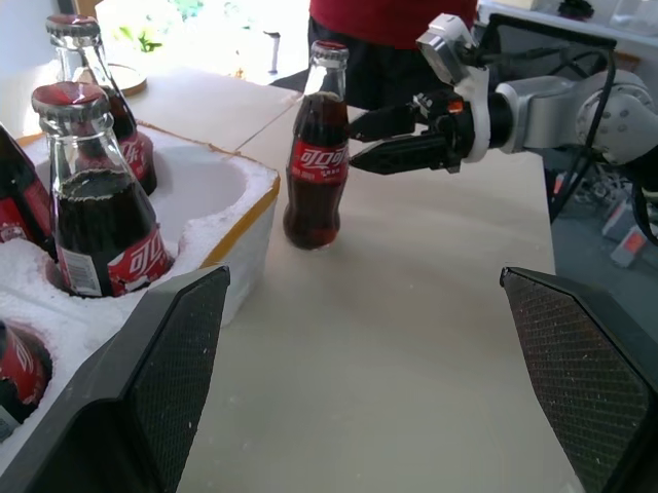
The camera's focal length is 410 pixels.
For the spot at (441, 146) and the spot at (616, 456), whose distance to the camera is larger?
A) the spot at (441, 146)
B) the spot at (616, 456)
A)

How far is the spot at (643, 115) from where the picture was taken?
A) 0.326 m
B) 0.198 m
A)

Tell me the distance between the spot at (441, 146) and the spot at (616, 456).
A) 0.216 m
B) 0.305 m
B)

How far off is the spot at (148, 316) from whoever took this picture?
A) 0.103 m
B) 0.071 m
B)

